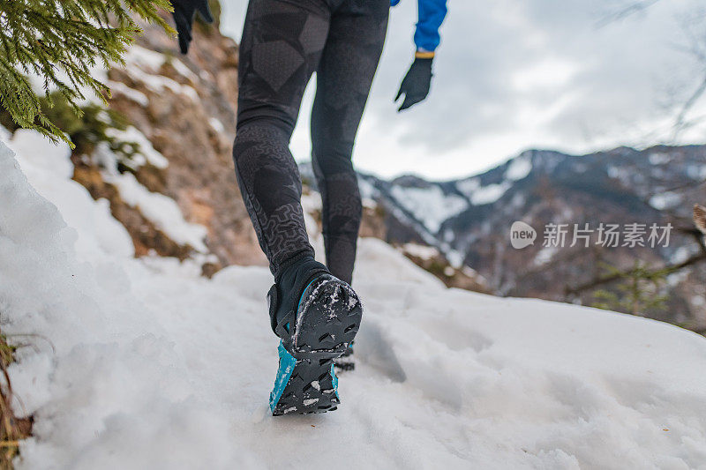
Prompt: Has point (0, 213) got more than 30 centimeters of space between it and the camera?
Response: yes

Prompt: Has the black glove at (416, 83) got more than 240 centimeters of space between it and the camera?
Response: no

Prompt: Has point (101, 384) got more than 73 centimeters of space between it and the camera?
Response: no

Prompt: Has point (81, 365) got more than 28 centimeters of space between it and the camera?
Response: yes

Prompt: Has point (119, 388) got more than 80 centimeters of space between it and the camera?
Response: no

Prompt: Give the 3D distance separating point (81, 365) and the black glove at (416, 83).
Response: 100 centimeters

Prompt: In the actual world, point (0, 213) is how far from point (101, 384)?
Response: 29 centimeters

